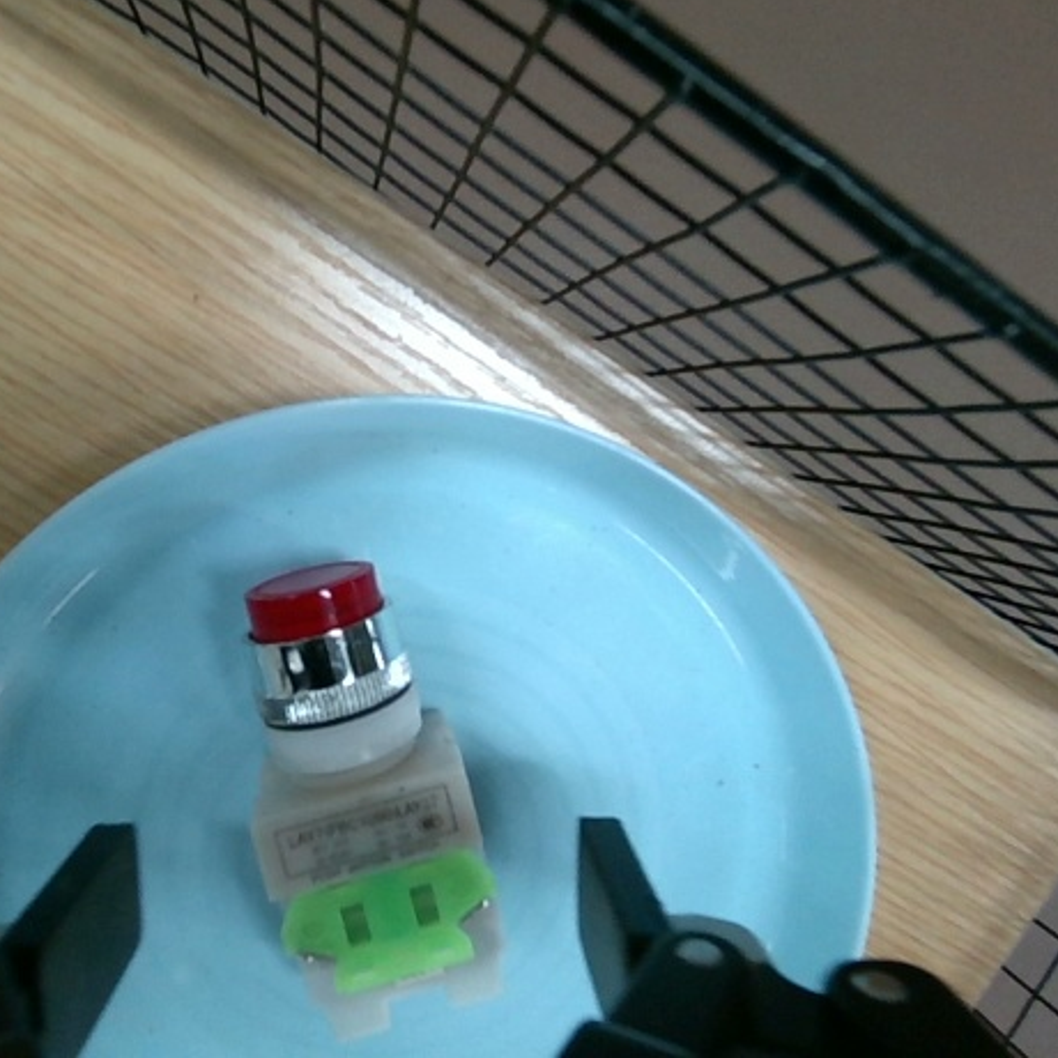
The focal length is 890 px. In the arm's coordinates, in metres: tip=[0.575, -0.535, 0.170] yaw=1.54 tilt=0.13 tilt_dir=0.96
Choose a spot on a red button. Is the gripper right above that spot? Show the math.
Red button: at (350, 792)
Spot straight below the gripper: (360, 852)
Offset right in the picture: about -0.002 m
Offset up in the picture: about 0.017 m
Picture right, in the arm's axes = (cos(yaw), sin(yaw)) = (cos(1.54), sin(1.54)) = (0.031, 1.000)
Picture up, in the arm's axes = (-sin(yaw), cos(yaw)) = (-1.000, 0.031)
Move = offset right * picture right + offset up * picture up = -0.002 * (0.031, 1.000) + 0.017 * (-1.000, 0.031) = (-0.017, -0.001) m
Target = tip + move = (0.575, -0.535) + (-0.017, -0.001) = (0.558, -0.536) m
Length of the move = sqrt((-0.017)^2 + (-0.001)^2) = 0.017 m
Lined up (within 0.02 m)? 0.017 < 0.02, so yes
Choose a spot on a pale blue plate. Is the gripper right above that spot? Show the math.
Pale blue plate: at (661, 647)
Spot straight below the gripper: (360, 852)
Offset right in the picture: about 0.063 m
Offset up in the picture: about 0.031 m
Picture right, in the arm's axes = (cos(yaw), sin(yaw)) = (cos(1.54), sin(1.54)) = (0.031, 1.000)
Picture up, in the arm's axes = (-sin(yaw), cos(yaw)) = (-1.000, 0.031)
Move = offset right * picture right + offset up * picture up = 0.063 * (0.031, 1.000) + 0.031 * (-1.000, 0.031) = (-0.029, 0.064) m
Target = tip + move = (0.575, -0.535) + (-0.029, 0.064) = (0.546, -0.471) m
Length of the move = sqrt((-0.029)^2 + 0.064^2) = 0.070 m
Lined up (within 0.02 m)? 0.070 >= 0.02, so no
